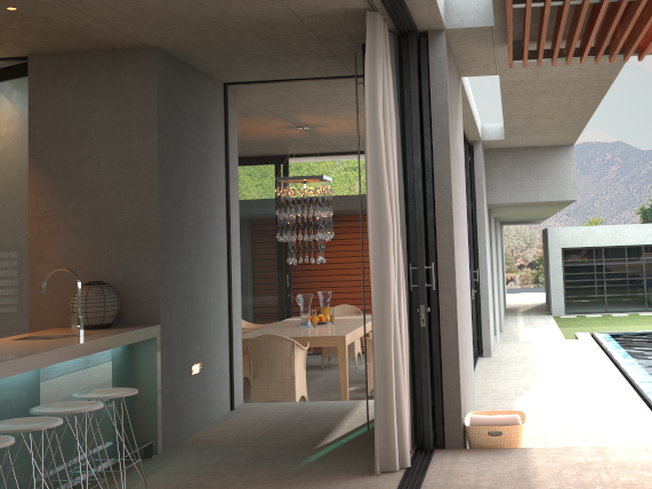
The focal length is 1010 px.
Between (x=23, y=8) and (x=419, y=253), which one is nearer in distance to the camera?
(x=23, y=8)

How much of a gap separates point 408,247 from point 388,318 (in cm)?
105

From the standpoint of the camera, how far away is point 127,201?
7589mm

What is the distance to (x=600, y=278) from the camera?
3172cm

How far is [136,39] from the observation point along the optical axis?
23.9 feet

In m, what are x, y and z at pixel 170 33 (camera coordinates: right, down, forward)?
(-1.09, -1.49, 7.12)

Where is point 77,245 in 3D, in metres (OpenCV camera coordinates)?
(-1.83, -0.01, 7.66)

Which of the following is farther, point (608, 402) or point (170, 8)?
point (608, 402)

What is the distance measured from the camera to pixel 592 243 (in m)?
31.6

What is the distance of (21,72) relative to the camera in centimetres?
805

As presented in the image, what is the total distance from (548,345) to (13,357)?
39.9ft

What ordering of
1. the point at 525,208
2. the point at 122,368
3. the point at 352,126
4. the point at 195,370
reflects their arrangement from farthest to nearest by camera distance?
the point at 525,208
the point at 352,126
the point at 195,370
the point at 122,368

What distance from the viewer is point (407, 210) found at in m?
7.42

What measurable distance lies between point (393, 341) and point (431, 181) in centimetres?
128

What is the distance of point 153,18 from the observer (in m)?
6.65

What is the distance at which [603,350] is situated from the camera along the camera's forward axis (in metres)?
15.8

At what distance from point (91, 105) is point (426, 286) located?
284 cm

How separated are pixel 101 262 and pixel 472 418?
2.92 meters

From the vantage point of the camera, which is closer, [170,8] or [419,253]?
[170,8]

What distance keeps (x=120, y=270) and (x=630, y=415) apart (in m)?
5.17

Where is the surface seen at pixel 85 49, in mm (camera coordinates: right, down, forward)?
(-1799, -1459, 7617)

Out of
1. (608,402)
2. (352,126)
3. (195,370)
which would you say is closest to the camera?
(195,370)

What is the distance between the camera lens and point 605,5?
5695 mm
